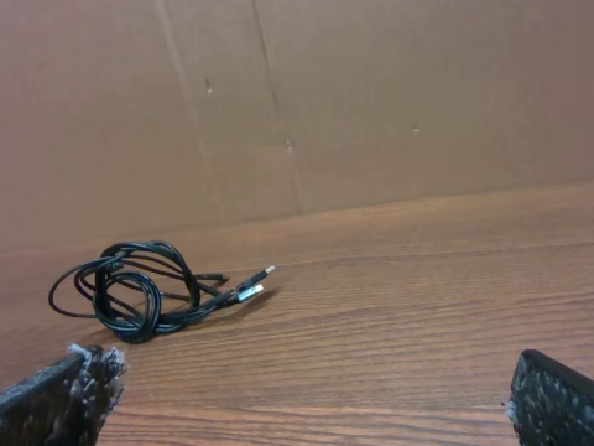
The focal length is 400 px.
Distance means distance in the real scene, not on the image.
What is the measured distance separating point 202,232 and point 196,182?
0.08m

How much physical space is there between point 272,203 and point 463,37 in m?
0.37

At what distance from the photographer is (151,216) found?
735 millimetres

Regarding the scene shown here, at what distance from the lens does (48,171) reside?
0.74 meters

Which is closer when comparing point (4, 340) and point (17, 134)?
point (4, 340)

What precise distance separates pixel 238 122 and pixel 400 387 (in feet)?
1.49

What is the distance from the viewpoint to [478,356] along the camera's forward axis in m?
0.32

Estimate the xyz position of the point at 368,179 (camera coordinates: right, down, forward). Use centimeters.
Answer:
(11.0, -6.8, 61.3)

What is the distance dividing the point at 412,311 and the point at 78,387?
1.128ft

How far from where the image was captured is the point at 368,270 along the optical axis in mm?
466

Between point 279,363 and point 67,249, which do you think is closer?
point 279,363

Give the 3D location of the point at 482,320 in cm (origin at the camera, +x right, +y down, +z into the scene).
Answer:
(16.6, 8.7, 35.0)

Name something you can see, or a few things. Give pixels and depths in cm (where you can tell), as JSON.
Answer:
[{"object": "cables", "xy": [140, 294]}, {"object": "brown cardboard wall", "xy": [422, 99], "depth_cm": 54.7}]

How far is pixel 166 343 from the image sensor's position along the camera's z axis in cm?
43.4

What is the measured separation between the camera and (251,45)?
0.57 m

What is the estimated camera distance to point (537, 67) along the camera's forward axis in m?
0.50

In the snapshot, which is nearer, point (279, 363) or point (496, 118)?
point (279, 363)

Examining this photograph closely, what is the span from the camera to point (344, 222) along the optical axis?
1.947 feet
